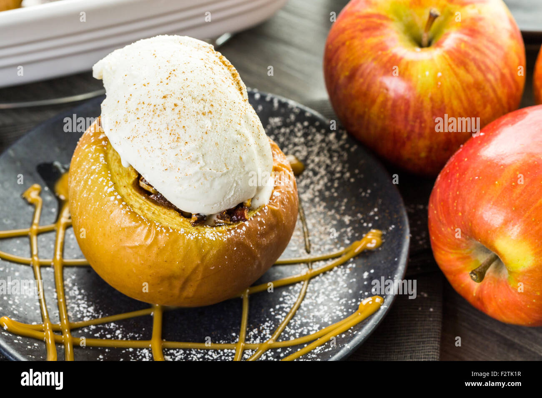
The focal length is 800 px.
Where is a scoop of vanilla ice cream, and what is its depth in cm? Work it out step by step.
Pixel: (185, 123)
Edge pixels: (120, 48), (258, 206)
Size in pixels = √((258 − 120)² + (206 − 48)²) = 210 px
True size ≈ 7.0 cm
Distance = focal length × true size ÷ size in pixels = 800 × 7.0 ÷ 210 = 26.7 cm
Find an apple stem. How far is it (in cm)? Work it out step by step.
Pixel: (428, 26)
Edge pixels: (422, 46), (435, 8)
Size in pixels = √((435 − 422)² + (46 − 8)²) = 40 px
True size ≈ 1.6 cm
Distance = focal length × true size ÷ size in pixels = 800 × 1.6 ÷ 40 = 32.0 cm
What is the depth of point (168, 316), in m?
0.289
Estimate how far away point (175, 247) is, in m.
0.265
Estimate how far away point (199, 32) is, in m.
0.340
